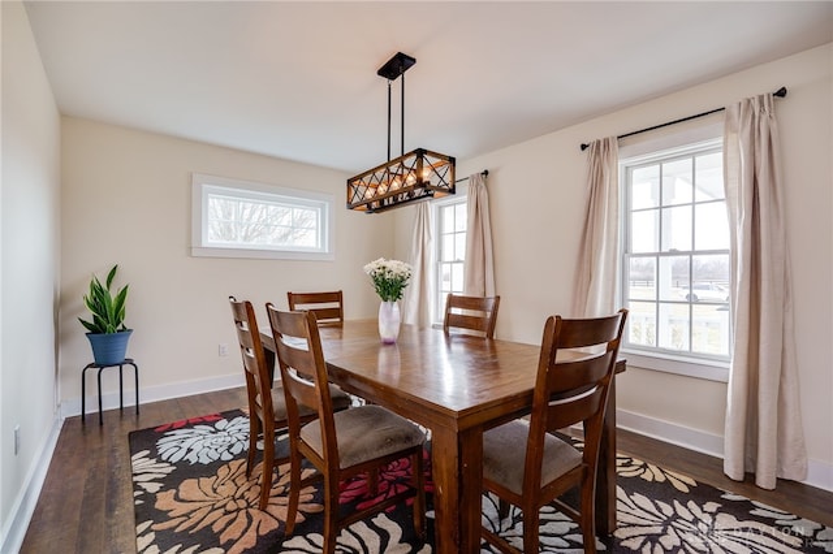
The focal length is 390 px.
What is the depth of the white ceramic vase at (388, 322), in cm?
215.8
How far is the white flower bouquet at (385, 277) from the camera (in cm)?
217.8
